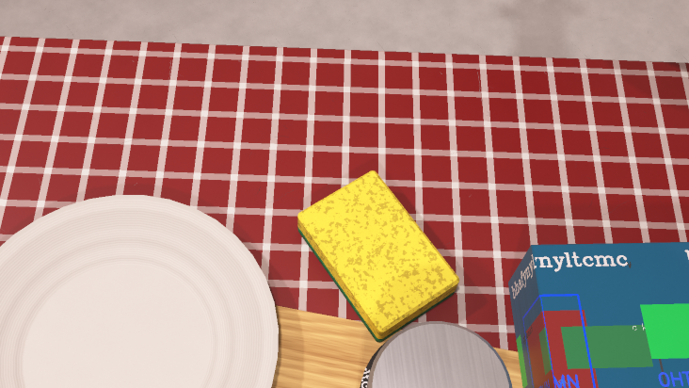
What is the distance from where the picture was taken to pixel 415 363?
40.4cm

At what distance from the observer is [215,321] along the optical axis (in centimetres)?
50.5

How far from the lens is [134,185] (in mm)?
554

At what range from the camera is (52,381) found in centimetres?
48.6

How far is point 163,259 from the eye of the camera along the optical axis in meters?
0.52

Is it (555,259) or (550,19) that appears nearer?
(555,259)

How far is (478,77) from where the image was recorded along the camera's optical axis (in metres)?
0.61

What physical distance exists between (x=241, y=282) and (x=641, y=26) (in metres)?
1.58

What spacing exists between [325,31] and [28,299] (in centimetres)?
137.1

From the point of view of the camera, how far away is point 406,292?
499 millimetres

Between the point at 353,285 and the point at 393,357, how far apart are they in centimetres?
10.0

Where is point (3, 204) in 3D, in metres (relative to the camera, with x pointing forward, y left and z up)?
(0.544, 0.229, -0.007)

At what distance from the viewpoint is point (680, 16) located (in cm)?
185.9

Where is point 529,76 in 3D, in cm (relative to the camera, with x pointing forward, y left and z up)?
(61.0, -13.9, 8.8)

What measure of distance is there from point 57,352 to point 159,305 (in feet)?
0.22

